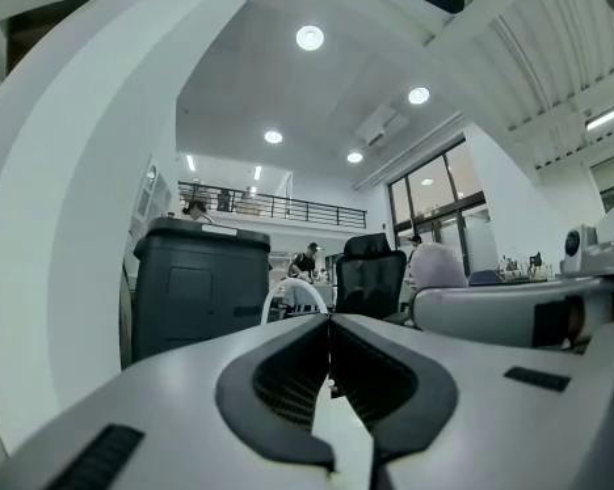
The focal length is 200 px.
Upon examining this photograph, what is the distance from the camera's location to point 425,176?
531.8 centimetres

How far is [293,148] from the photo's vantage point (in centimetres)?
551.9

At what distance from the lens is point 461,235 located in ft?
13.984

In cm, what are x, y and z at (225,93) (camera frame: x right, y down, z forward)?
(-204.5, -351.6, 375.8)

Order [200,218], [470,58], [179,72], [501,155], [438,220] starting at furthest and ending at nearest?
[438,220]
[501,155]
[200,218]
[470,58]
[179,72]

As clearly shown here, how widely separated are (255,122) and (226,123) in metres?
0.813

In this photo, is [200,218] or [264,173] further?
[264,173]

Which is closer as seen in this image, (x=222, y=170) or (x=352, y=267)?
(x=352, y=267)

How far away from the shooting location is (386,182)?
6682 millimetres

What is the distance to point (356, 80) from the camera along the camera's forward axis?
338.4 centimetres

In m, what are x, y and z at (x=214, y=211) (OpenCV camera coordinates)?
(-2.667, -0.913, 5.416)

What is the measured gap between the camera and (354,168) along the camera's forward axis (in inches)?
247.59

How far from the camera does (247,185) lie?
19.618ft

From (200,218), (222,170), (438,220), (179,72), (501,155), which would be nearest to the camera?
(179,72)

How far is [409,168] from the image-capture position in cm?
569.7

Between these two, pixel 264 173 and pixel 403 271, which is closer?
pixel 403 271

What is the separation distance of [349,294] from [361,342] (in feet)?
4.138

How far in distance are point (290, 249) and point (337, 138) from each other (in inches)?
144.53

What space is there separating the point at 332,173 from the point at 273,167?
206.1cm

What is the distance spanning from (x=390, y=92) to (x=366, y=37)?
378.1 cm

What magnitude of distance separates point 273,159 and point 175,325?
616.8cm

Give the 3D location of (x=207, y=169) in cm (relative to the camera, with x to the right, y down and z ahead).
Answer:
(-310.4, -225.3, 556.1)

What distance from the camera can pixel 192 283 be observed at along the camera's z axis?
657mm
